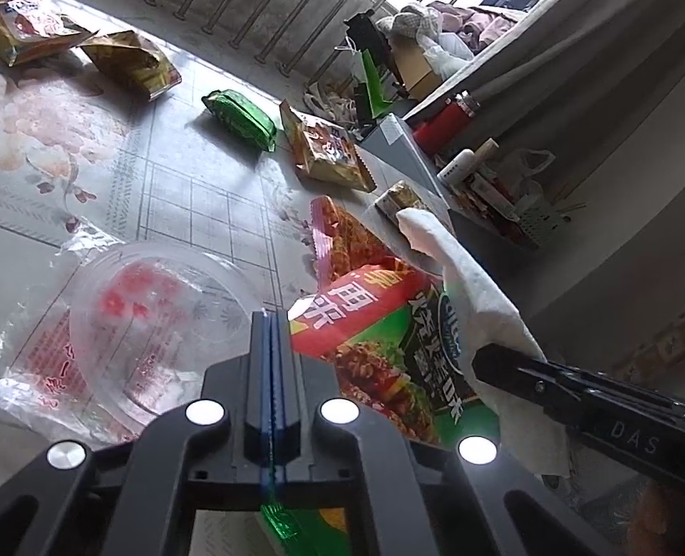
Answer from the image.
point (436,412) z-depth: 21.7 centimetres
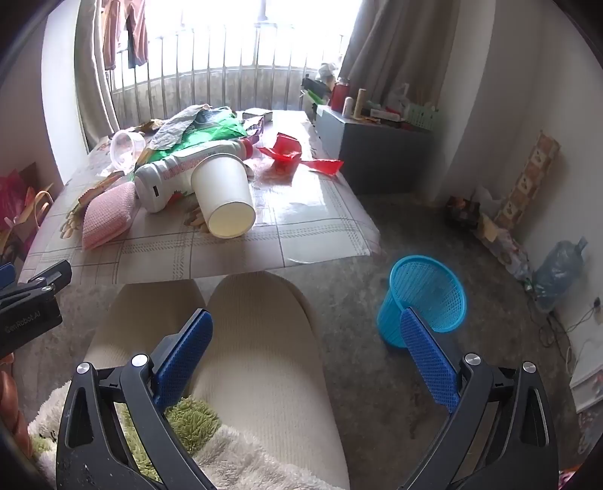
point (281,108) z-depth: 189.4 centimetres
